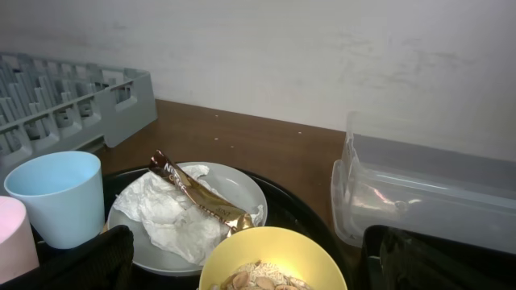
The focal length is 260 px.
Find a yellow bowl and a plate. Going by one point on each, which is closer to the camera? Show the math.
Yellow bowl: pixel (272, 245), depth: about 25.4 cm
Plate: pixel (234, 184), depth: about 38.4 cm
Comparison: 25.4 < 38.4
Answer: yellow bowl
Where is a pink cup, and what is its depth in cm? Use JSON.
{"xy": [18, 256], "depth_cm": 20.4}
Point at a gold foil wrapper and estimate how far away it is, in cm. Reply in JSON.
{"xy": [230, 214], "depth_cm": 30.4}
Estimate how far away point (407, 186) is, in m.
0.26
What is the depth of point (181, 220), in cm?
32.5
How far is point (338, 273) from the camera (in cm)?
22.2
